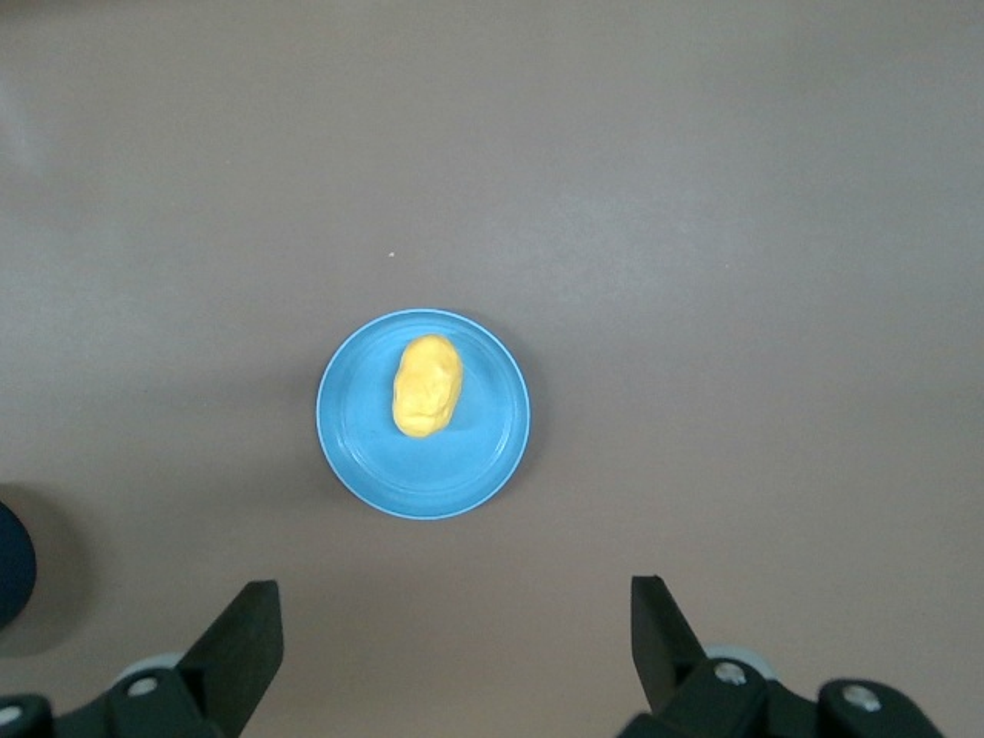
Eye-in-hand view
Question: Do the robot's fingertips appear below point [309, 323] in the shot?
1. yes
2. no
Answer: 1

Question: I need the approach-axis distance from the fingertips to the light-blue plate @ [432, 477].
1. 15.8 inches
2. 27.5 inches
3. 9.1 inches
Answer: 1

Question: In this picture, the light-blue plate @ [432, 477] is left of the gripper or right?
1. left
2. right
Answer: 1

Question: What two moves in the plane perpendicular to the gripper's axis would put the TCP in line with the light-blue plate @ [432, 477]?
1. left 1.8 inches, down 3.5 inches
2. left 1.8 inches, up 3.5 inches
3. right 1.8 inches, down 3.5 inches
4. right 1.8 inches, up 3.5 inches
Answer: 1

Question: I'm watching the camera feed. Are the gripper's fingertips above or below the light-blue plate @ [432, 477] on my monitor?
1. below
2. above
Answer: 1

